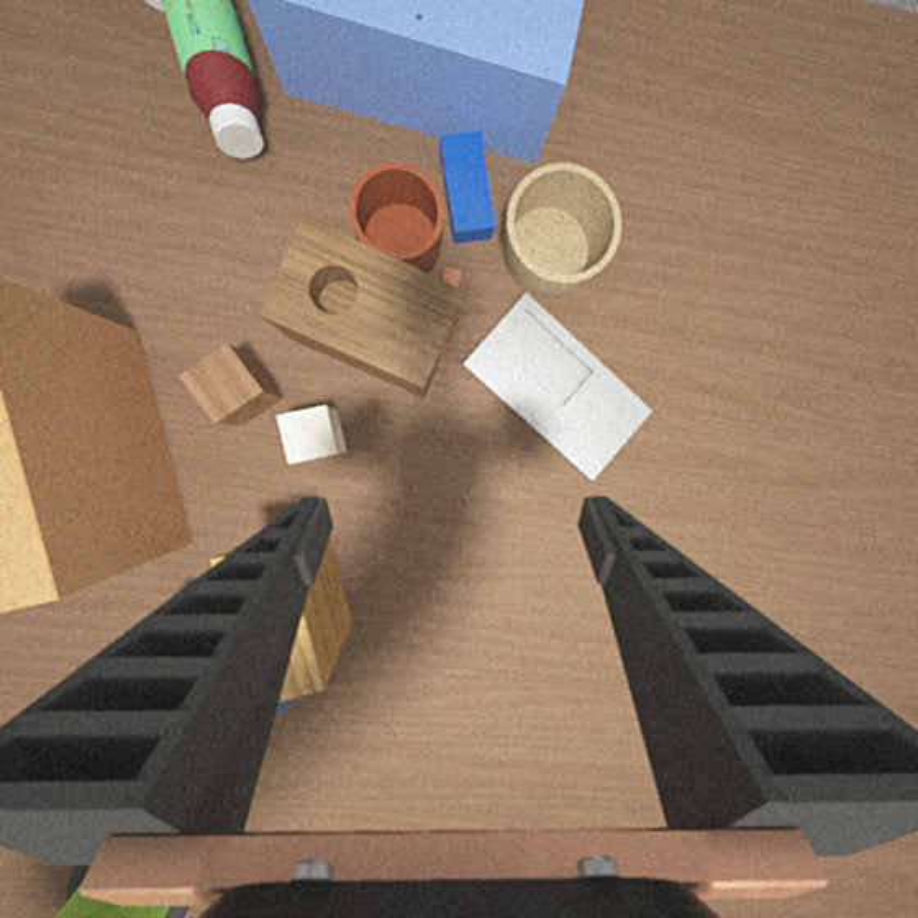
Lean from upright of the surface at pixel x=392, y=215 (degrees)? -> roughly 89 deg
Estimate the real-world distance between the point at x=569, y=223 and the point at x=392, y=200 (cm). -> roughly 14.1 centimeters
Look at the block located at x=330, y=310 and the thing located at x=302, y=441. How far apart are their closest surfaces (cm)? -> roughly 3.6 centimeters
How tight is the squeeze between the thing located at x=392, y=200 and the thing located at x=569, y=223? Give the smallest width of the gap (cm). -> roughly 4.4 centimeters
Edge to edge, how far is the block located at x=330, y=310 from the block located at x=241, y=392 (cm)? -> roughly 3.1 centimeters
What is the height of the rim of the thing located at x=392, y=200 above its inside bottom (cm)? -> roughly 3.8 centimeters
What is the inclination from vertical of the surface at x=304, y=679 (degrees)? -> roughly 90 deg
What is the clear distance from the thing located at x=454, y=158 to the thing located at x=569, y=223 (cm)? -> roughly 0.7 centimeters
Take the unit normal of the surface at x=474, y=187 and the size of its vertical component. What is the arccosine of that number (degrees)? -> roughly 0 deg
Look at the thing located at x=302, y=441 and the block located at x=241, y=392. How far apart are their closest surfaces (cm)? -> roughly 1.8 centimeters
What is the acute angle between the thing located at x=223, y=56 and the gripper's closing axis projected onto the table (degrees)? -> roughly 75 deg
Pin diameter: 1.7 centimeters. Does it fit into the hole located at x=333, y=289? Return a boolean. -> true
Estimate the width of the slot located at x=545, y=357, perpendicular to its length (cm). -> roughly 3.8 centimeters
